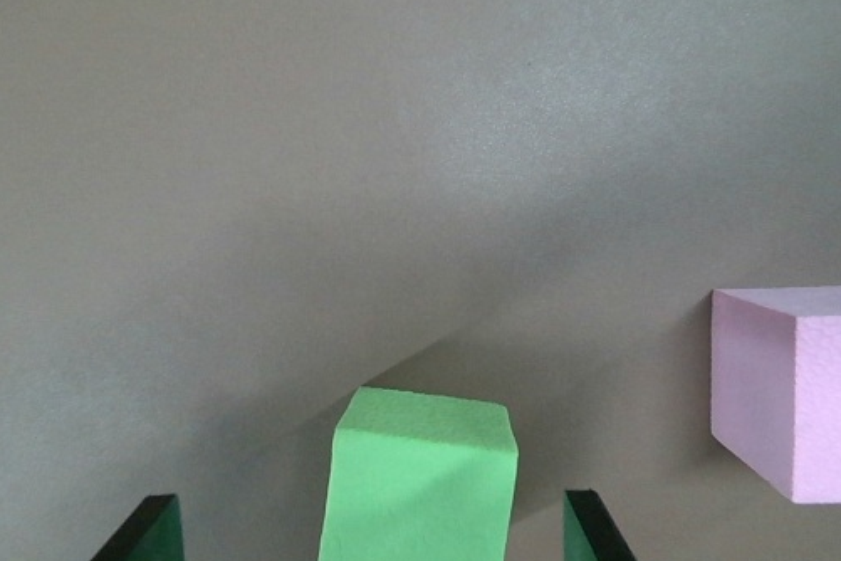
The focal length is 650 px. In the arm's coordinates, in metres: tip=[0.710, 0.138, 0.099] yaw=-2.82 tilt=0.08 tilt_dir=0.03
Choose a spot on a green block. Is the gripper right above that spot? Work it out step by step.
Green block: pixel (422, 464)
Going straight down, the gripper lands at: (395, 431)
Gap right in the image: about 0.009 m
Gap up in the image: about -0.009 m
Image right, in the arm's axes = (cos(yaw), sin(yaw)) = (cos(-2.82), sin(-2.82)) = (-0.949, -0.316)
Image up, in the arm's axes = (-sin(yaw), cos(yaw)) = (0.316, -0.949)
Move = gap right * image right + gap up * image up = 0.009 * (-0.949, -0.316) + (-0.009) * (0.316, -0.949) = (-0.011, 0.006) m
New position = tip + move = (0.710, 0.138) + (-0.011, 0.006) = (0.699, 0.144) m
Distance to move = sqrt((-0.011)^2 + 0.006^2) = 0.013 m
Lined up (within 0.02 m)? 0.013 < 0.02, so yes
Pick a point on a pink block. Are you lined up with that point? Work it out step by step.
Pink block: pixel (828, 375)
Going straight down, the gripper lands at: (395, 431)
Gap right in the image: about 0.134 m
Gap up in the image: about 0.021 m
Image right, in the arm's axes = (cos(yaw), sin(yaw)) = (cos(-2.82), sin(-2.82)) = (-0.949, -0.316)
Image up, in the arm's axes = (-sin(yaw), cos(yaw)) = (0.316, -0.949)
Move = gap right * image right + gap up * image up = 0.134 * (-0.949, -0.316) + 0.021 * (0.316, -0.949) = (-0.121, -0.062) m
New position = tip + move = (0.710, 0.138) + (-0.121, -0.062) = (0.589, 0.076) m
Distance to move = sqrt((-0.121)^2 + (-0.062)^2) = 0.136 m
Lined up (within 0.02 m)? 0.136 >= 0.02, so no
